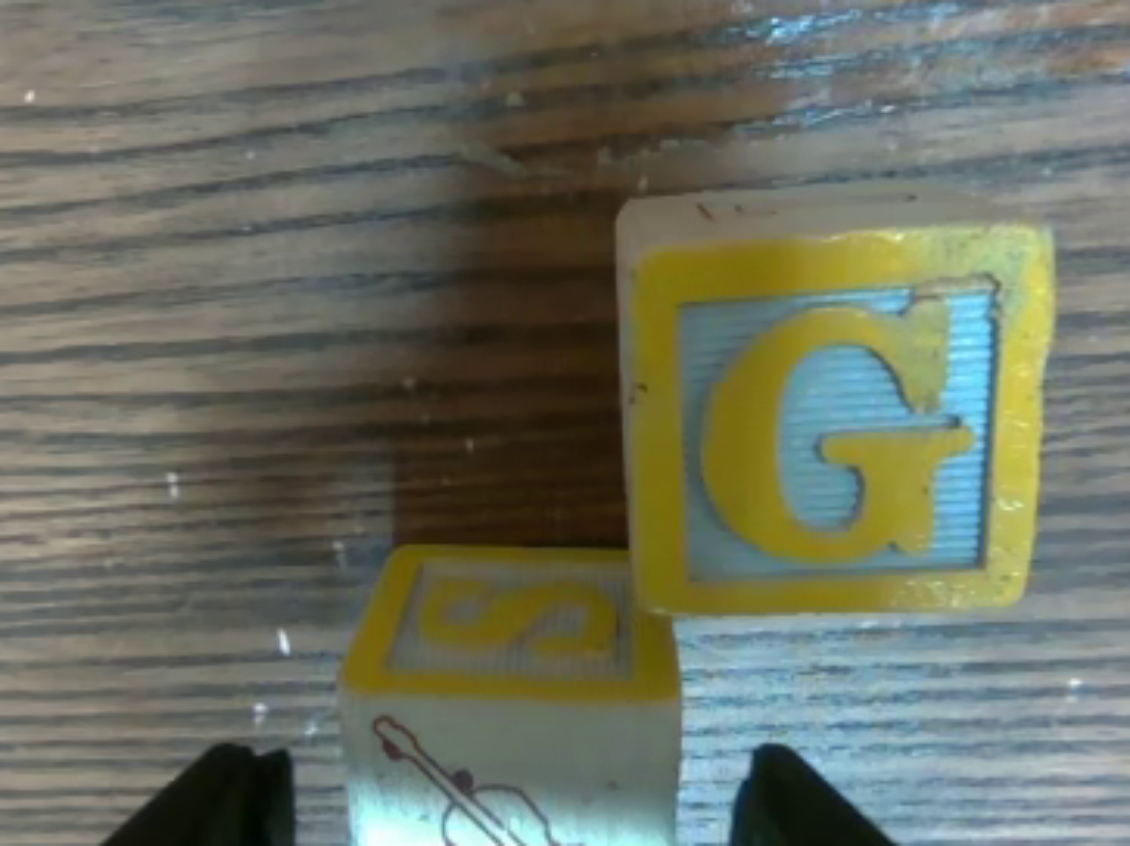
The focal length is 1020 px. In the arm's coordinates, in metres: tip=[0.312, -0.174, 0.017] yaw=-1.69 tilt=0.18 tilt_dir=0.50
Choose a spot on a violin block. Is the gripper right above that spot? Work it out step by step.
Violin block: pixel (512, 673)
Going straight down, the gripper lands at: (468, 804)
Gap right in the picture ≈ 0.003 m
Gap up in the picture ≈ 0.015 m
Picture right, in the arm's axes = (cos(yaw), sin(yaw)) = (cos(-1.69), sin(-1.69)) = (-0.119, -0.993)
Picture up, in the arm's axes = (-sin(yaw), cos(yaw)) = (0.993, -0.119)
Move = gap right × picture right + gap up × picture up = 0.003 × (-0.119, -0.993) + 0.015 × (0.993, -0.119) = (0.015, -0.005) m
Target = tip + move = (0.312, -0.174) + (0.015, -0.005) = (0.327, -0.179) m
Distance to move = √(0.015² + (-0.005)²) = 0.016 m
Lined up (within 0.02 m)? 0.016 < 0.02, so yes
